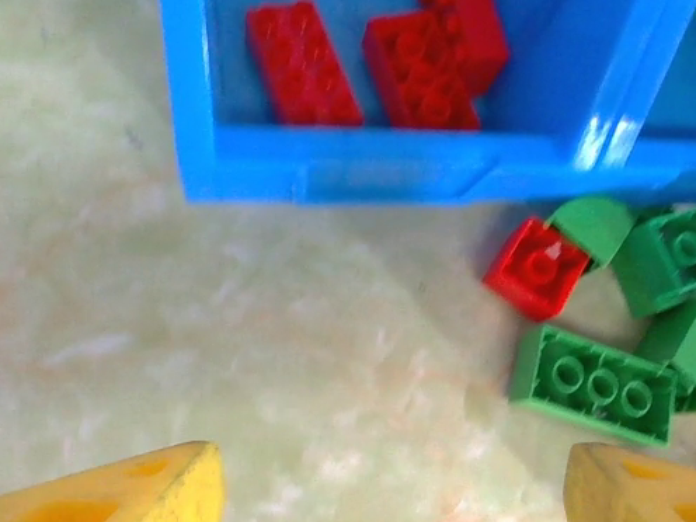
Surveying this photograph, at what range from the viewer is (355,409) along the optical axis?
0.220 m

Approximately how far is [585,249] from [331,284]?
0.110 metres

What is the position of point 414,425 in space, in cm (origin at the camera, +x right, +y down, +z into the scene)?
(2.7, 6.7, 22.1)

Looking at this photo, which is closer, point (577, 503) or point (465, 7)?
point (577, 503)

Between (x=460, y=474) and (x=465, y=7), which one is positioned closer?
(x=460, y=474)

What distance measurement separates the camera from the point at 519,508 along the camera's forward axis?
0.715ft

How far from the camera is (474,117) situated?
0.239 metres

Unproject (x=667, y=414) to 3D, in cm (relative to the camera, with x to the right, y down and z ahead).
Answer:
(13.1, 6.3, 21.6)

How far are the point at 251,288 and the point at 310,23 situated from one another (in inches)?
4.60

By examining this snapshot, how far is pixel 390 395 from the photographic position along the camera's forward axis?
0.733ft

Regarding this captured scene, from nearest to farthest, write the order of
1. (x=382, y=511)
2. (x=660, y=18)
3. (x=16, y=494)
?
(x=16, y=494), (x=660, y=18), (x=382, y=511)

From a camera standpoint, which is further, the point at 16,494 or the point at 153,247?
the point at 153,247

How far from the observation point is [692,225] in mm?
228

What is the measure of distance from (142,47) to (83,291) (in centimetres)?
11.3

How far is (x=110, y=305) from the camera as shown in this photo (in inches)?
8.52

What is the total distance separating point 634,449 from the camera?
23.4cm

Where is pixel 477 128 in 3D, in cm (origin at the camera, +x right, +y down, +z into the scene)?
(5.7, -5.8, 23.8)

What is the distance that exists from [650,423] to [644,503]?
0.590 feet

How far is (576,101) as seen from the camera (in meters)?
0.196

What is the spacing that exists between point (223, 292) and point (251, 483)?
0.241ft

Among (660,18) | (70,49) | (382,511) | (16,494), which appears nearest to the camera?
(16,494)

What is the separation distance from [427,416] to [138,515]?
0.554 ft

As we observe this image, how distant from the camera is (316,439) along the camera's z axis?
214 millimetres
